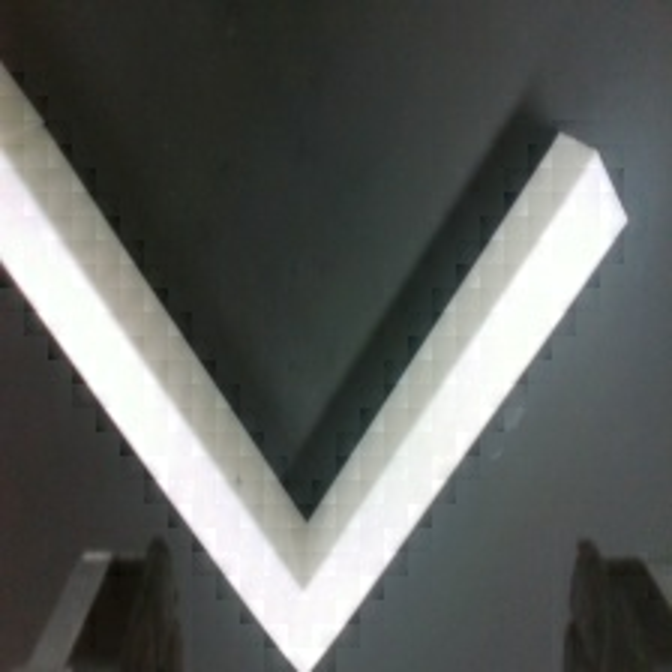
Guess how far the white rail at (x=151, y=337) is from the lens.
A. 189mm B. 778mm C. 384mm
A.
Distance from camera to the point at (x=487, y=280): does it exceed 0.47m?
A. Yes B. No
B.
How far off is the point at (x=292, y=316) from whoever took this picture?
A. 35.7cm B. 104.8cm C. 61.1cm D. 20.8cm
D.
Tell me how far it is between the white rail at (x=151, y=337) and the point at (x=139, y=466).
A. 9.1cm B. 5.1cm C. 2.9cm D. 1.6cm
B.
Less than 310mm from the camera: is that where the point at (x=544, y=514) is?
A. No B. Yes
B.
